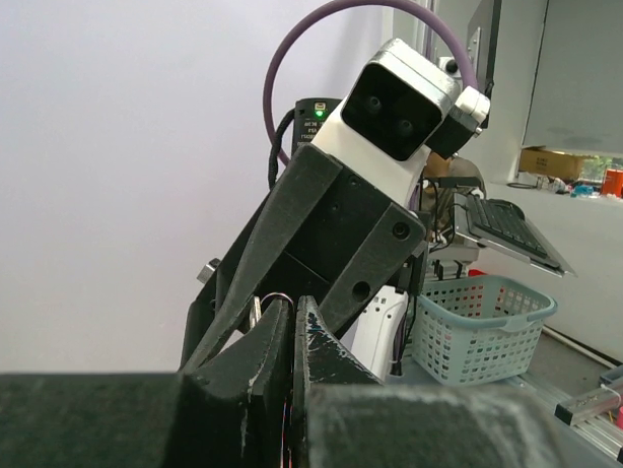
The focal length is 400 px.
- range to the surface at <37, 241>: 22.3 in.
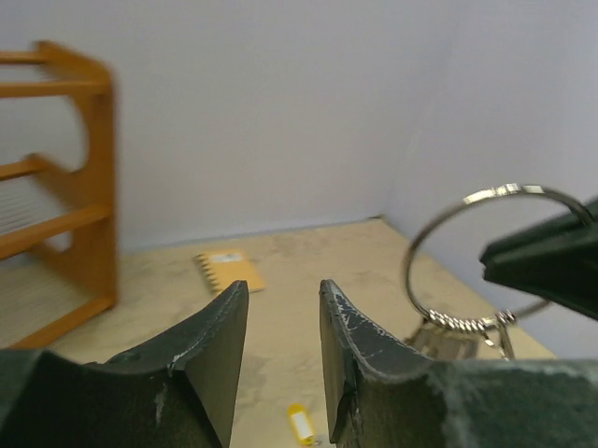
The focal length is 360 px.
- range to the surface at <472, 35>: 29.3 in.
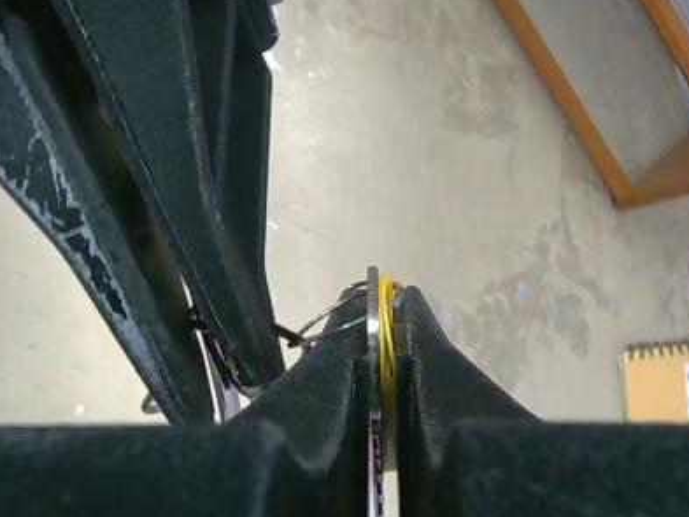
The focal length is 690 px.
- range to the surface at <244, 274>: 5.2 in.
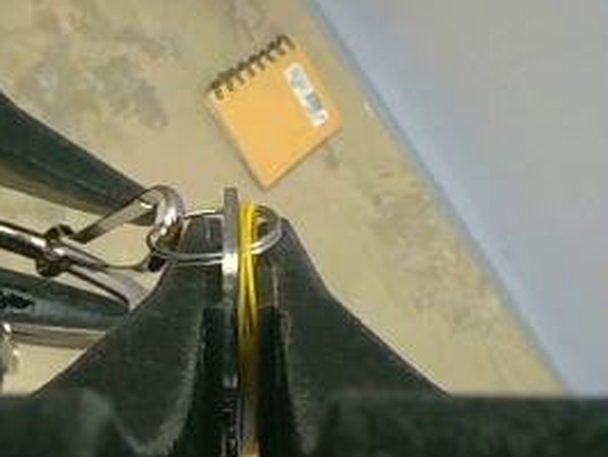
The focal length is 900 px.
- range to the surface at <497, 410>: 1.4 in.
